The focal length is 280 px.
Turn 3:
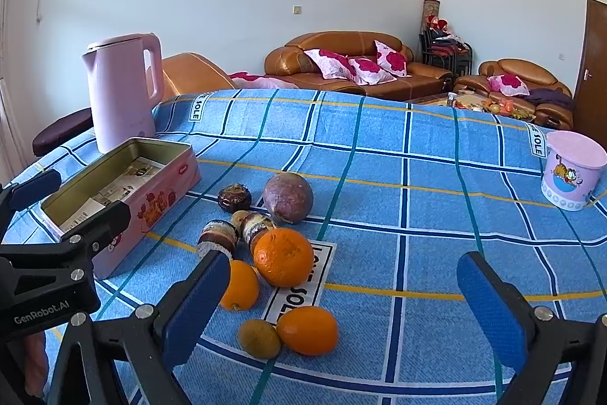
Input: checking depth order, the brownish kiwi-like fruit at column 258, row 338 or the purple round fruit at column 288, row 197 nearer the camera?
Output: The brownish kiwi-like fruit.
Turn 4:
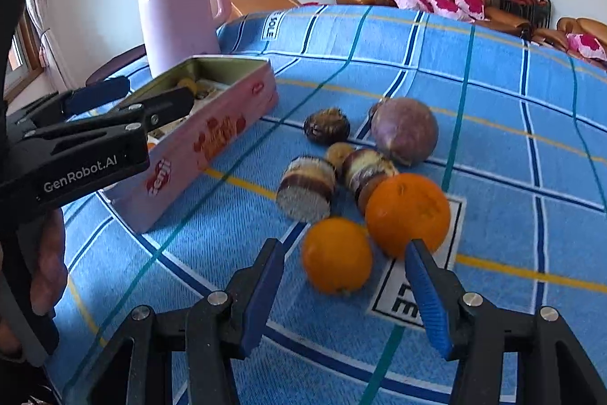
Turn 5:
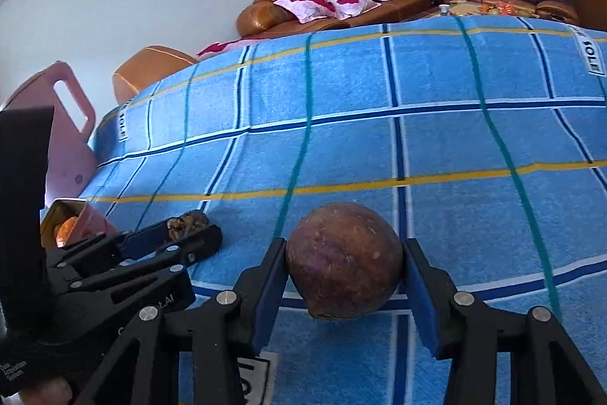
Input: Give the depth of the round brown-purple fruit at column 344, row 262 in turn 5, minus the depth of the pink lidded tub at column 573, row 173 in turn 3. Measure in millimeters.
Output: -173mm.
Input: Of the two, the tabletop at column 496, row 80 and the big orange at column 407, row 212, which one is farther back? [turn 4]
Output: The tabletop.
